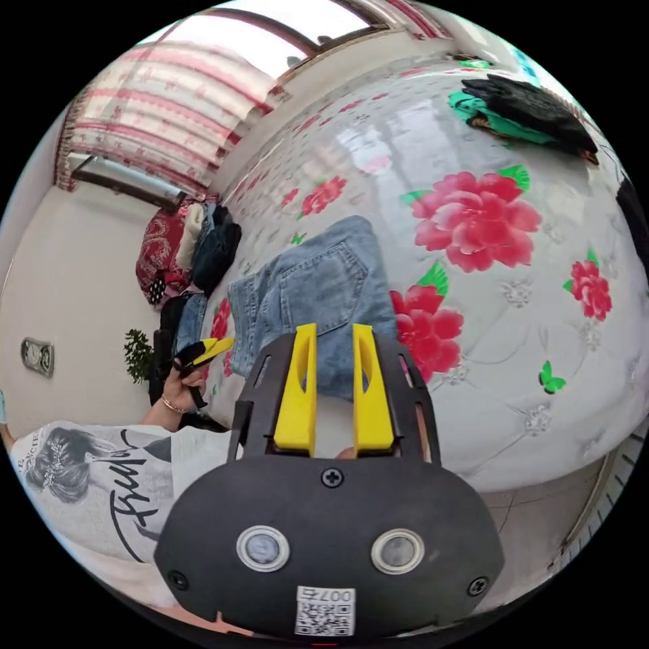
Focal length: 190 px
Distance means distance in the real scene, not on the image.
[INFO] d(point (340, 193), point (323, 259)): 262mm
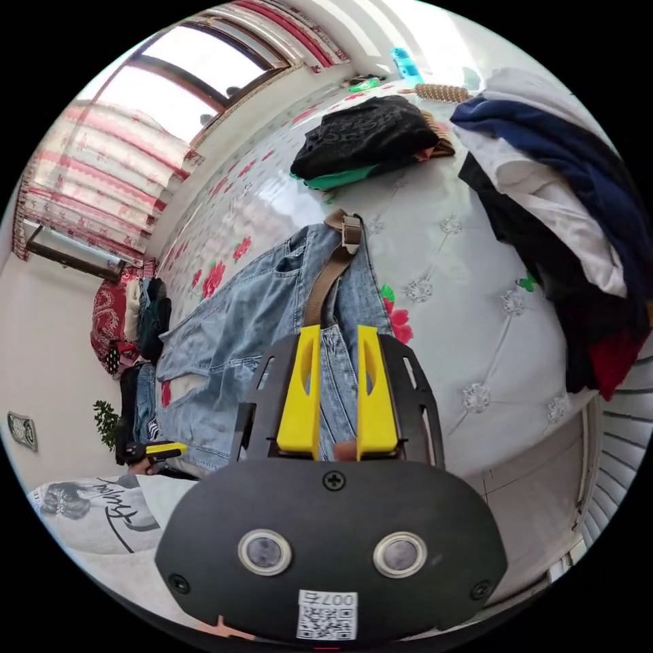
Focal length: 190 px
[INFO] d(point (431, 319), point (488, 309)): 78mm
